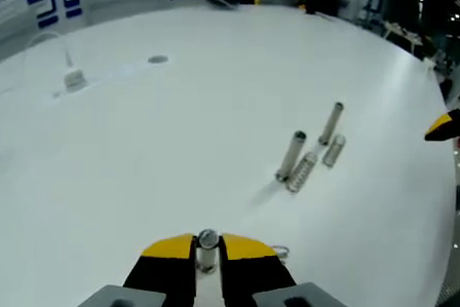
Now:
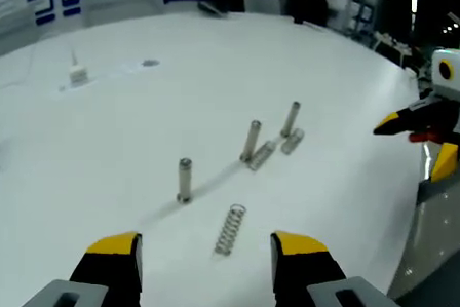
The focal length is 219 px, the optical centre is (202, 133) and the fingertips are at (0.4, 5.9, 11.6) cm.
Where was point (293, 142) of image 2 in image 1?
[335, 151]
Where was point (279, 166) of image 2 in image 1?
[322, 182]
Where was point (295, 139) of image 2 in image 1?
[336, 147]
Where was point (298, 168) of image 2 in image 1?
[343, 182]
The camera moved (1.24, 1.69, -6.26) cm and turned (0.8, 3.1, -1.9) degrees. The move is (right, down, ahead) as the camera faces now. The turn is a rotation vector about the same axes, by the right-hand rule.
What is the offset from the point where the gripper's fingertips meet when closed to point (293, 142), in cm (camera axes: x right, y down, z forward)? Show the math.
In image 1: (335, 151)
Lens distortion: too large to triangulate
Depth by eye ≈ 29.4 cm
Right of the camera ≈ 12.9 cm
Down from the camera ≈ 1.3 cm
Offset = (right, down, depth) - fingertips = (12.9, 1.3, 29.4) - (0.4, 5.9, 11.6) = (12.5, -4.6, 17.8) cm
Is that point where the fingertips would close? no
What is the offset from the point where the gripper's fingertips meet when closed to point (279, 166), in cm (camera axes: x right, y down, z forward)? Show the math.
In image 1: (322, 182)
Lens distortion: too large to triangulate
Depth by eye ≈ 26.7 cm
Right of the camera ≈ 9.9 cm
Down from the camera ≈ 4.3 cm
Offset = (right, down, depth) - fingertips = (9.9, 4.3, 26.7) - (0.4, 5.9, 11.6) = (9.5, -1.6, 15.1) cm
Is that point where the fingertips would close? no
